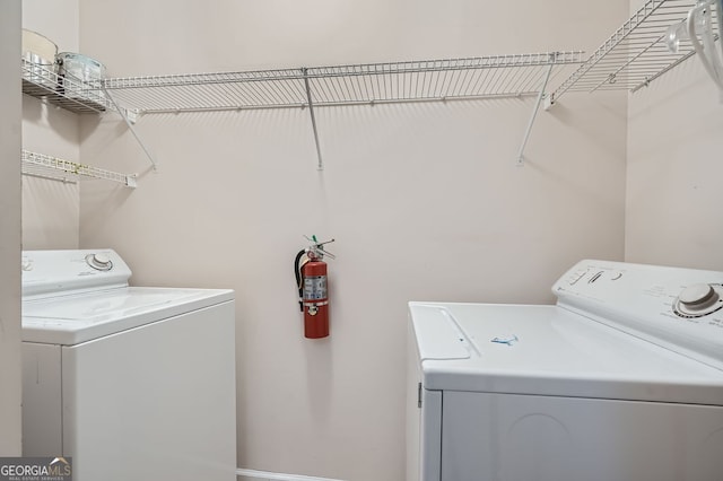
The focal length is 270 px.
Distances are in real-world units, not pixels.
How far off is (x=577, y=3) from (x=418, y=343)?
5.29ft

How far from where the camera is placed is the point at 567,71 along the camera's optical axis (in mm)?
1207

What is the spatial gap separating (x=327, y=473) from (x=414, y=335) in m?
1.01

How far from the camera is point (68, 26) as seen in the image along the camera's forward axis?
139 cm

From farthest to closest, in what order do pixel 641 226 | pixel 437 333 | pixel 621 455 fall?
1. pixel 641 226
2. pixel 437 333
3. pixel 621 455

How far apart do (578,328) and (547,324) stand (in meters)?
0.08

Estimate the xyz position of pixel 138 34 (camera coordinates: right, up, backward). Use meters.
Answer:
(-1.16, 1.07, -1.42)

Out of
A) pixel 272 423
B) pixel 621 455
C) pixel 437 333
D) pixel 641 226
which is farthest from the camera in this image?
pixel 272 423

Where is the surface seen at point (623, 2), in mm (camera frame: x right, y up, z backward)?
(1133, 1030, -1184)

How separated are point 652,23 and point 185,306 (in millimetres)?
2052

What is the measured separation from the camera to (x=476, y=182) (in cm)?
127

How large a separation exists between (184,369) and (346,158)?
3.55 ft

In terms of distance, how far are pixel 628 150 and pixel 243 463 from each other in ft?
7.61

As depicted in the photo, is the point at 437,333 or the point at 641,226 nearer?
the point at 437,333

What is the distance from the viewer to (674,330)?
2.02 ft

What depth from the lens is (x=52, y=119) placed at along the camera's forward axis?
52.4 inches

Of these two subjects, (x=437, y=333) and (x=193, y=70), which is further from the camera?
(x=193, y=70)

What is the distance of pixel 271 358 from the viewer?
1.36m

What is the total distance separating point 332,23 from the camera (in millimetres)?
1318

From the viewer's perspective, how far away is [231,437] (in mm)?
1229

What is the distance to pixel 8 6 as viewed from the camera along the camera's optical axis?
1.31 feet

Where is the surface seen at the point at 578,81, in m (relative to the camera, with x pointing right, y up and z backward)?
(0.96, 0.70, -1.20)

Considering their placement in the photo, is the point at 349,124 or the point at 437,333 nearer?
the point at 437,333
